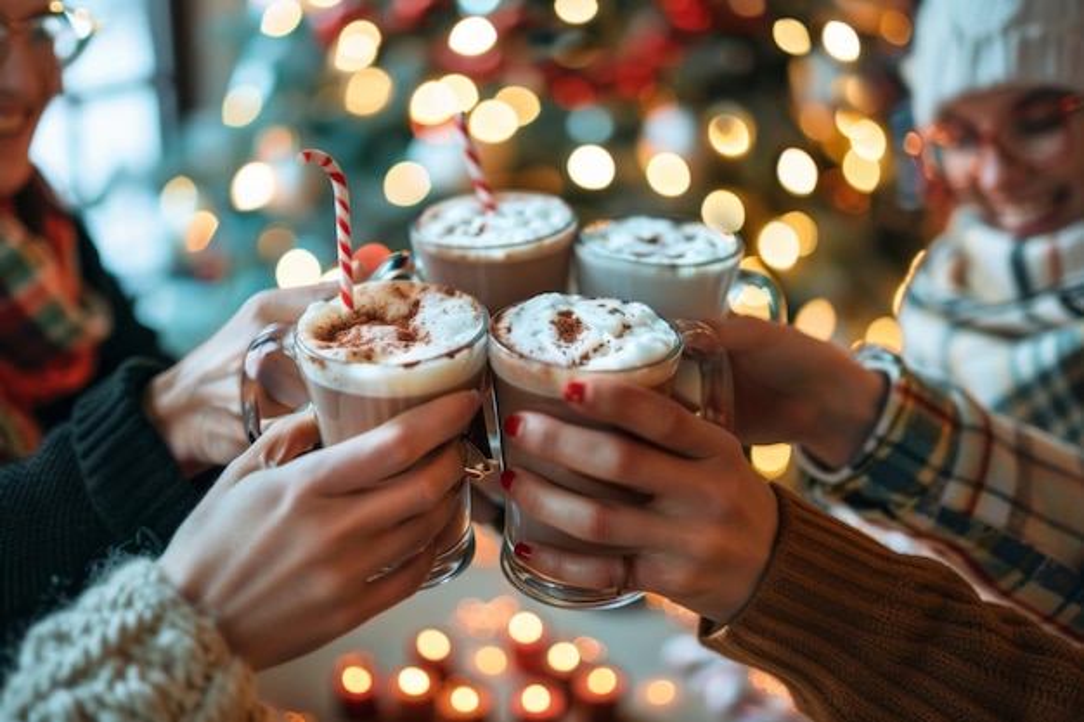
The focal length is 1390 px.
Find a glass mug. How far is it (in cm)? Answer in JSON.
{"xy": [541, 383], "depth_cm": 57.5}
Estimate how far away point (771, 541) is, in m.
0.589
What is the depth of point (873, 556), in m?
0.614
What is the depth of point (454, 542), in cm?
64.2
